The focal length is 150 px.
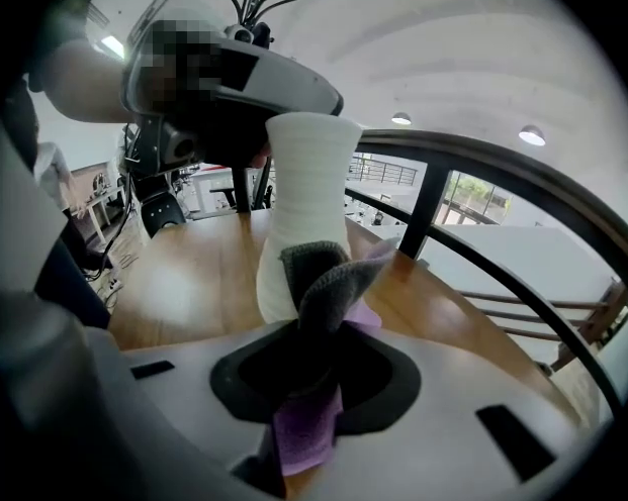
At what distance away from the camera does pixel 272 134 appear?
70 millimetres

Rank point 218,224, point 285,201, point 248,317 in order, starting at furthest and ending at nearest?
point 218,224 > point 248,317 > point 285,201

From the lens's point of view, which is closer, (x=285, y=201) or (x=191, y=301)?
(x=285, y=201)

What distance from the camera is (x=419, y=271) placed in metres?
0.288

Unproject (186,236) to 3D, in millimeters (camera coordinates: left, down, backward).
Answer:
(343, -35, -341)

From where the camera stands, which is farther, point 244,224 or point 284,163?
point 244,224

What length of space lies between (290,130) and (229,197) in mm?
1372

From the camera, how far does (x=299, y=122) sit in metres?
0.059

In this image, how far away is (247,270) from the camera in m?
0.262

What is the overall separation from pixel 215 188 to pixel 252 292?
1254 millimetres

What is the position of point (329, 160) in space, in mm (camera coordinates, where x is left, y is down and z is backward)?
(-8, -48, -73)

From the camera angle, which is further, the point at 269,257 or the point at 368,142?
the point at 368,142

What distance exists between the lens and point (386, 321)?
193 millimetres

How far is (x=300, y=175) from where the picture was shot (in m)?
0.078

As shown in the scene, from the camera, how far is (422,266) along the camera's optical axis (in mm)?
303

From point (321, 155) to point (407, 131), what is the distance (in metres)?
0.424

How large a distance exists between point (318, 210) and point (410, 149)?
0.407 metres

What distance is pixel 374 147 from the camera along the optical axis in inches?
16.07

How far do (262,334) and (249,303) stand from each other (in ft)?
0.479

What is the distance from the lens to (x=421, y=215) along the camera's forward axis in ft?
1.175

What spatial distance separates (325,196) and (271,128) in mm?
49

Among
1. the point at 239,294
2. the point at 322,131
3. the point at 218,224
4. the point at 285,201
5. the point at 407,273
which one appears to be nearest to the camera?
the point at 322,131

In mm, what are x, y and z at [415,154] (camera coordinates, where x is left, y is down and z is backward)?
(-258, -246, -305)
